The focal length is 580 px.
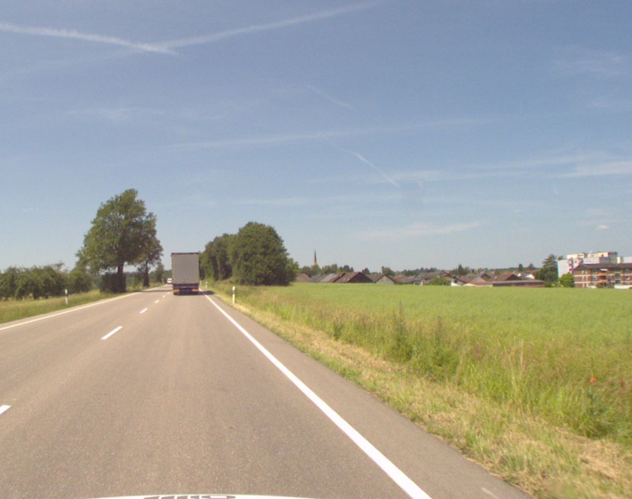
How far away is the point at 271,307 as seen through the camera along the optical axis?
29756 mm

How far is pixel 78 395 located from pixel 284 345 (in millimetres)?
6573

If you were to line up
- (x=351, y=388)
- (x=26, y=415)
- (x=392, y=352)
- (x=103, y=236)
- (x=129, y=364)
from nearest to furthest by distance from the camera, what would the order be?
(x=26, y=415)
(x=351, y=388)
(x=129, y=364)
(x=392, y=352)
(x=103, y=236)

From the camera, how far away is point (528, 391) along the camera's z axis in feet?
27.8

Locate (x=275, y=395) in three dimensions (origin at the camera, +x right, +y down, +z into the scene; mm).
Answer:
(-578, 1890, 7578)

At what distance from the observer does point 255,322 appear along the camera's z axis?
2026 centimetres

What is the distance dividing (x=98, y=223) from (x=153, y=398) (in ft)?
225

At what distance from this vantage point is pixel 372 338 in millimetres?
14942

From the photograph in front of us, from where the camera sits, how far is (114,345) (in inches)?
503

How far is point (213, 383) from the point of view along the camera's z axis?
328 inches

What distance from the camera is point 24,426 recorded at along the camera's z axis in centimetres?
549

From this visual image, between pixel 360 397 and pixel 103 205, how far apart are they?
236 ft

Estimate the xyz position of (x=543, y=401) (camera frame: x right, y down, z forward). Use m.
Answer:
(2.71, 1.89, 8.03)

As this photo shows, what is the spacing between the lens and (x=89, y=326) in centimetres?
1796

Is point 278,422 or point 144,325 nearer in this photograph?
point 278,422

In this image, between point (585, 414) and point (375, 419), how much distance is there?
2.61m

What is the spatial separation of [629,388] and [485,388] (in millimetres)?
1882

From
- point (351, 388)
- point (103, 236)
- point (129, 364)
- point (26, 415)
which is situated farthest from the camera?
point (103, 236)

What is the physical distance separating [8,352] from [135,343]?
10.1ft

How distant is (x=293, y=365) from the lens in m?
10.3

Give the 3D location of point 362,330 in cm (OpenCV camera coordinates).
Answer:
(103, 204, 1542)

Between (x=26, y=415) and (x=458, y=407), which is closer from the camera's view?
(x=26, y=415)

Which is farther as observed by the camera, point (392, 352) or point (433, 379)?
point (392, 352)
